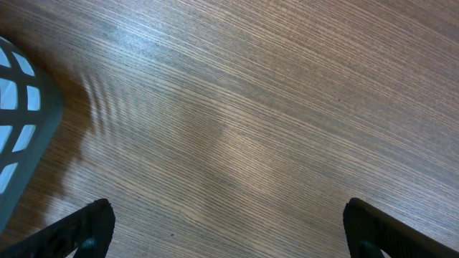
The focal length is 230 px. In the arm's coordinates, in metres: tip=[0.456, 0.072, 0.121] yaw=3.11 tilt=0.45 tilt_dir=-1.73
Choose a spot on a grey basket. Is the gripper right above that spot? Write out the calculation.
Grey basket: at (31, 99)
Going straight down, the gripper lands at: (220, 163)
Offset right in the image ≈ -0.136 m
Offset up in the image ≈ 0.053 m
Image right, in the arm's axes = (cos(yaw), sin(yaw)) = (cos(3.11), sin(3.11)) = (-1.000, 0.032)
Image up, in the arm's axes = (-sin(yaw), cos(yaw)) = (-0.032, -1.000)
Move = offset right * image right + offset up * image up = -0.136 * (-1.000, 0.032) + 0.053 * (-0.032, -1.000) = (0.134, -0.057) m
New position = tip + move = (0.456, 0.072) + (0.134, -0.057) = (0.590, 0.015) m
Length of the move = sqrt(0.134^2 + (-0.057)^2) = 0.146 m
Lined up (within 0.02 m)? 0.146 >= 0.02, so no
